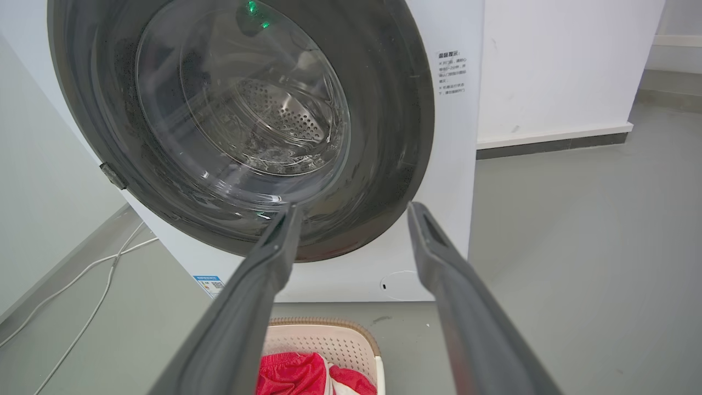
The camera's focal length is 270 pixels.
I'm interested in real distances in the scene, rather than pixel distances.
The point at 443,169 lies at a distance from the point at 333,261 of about 11 inches.
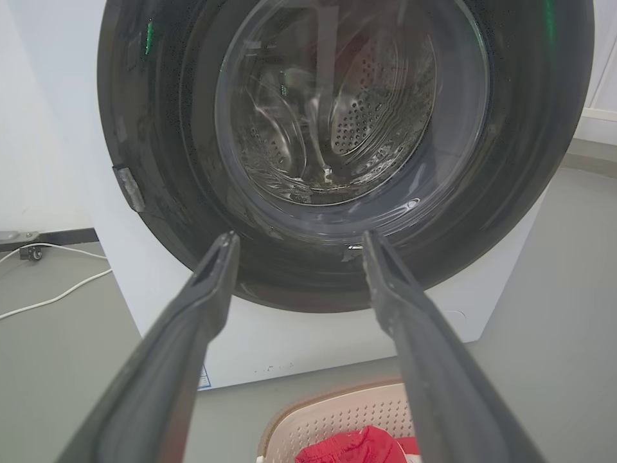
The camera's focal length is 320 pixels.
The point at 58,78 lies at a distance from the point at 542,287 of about 40 inches.
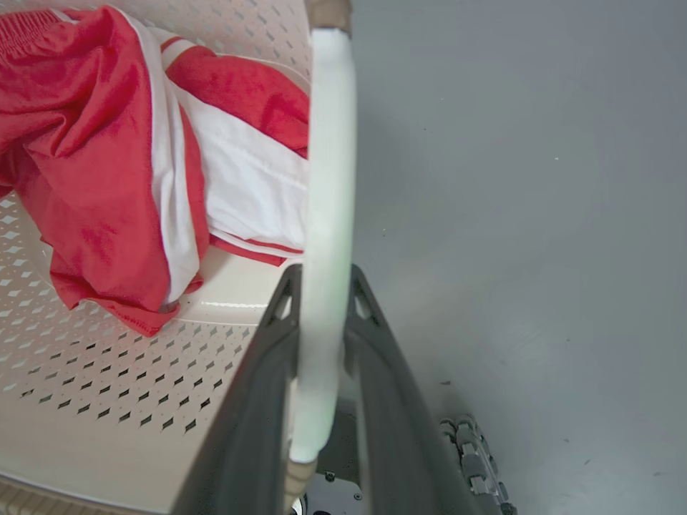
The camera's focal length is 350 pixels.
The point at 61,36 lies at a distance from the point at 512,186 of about 16 inches.
